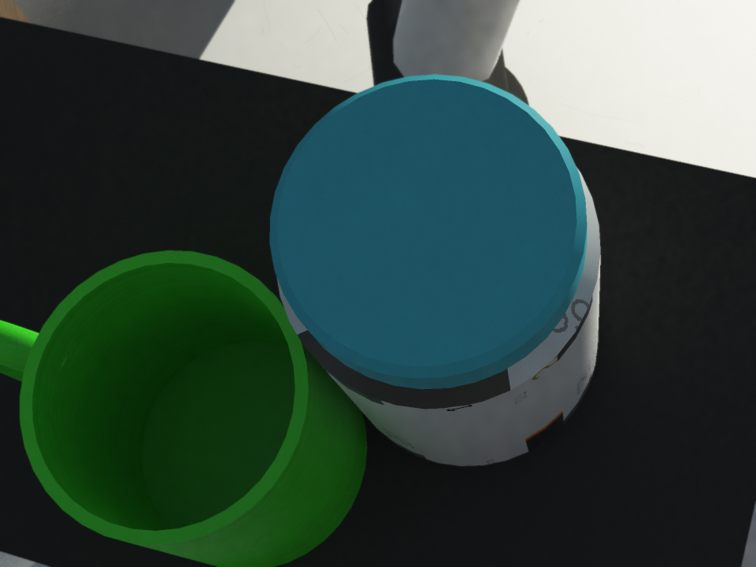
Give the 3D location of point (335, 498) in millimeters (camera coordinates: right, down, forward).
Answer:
(-11, 56, 350)

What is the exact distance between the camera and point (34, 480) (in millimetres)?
388

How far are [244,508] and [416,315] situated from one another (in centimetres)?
6.0

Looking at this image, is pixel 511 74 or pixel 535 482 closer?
pixel 535 482

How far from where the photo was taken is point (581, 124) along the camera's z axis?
1.041 meters

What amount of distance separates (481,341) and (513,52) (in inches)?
32.56

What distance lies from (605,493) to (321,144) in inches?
5.46

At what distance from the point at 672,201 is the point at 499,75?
53.8 cm

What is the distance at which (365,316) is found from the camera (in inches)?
10.66

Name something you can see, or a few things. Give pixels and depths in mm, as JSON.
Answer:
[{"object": "jar", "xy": [442, 265], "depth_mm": 271}]

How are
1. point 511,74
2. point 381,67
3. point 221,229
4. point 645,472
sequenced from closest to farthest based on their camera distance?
point 645,472
point 221,229
point 381,67
point 511,74

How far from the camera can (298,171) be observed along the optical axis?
11.08 inches

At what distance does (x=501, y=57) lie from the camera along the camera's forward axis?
0.924m

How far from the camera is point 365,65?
1081 mm

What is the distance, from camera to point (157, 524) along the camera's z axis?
362mm

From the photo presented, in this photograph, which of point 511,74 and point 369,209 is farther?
point 511,74

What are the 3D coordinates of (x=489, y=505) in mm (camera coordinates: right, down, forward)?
(30, 60, 367)

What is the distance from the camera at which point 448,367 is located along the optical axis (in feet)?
0.873
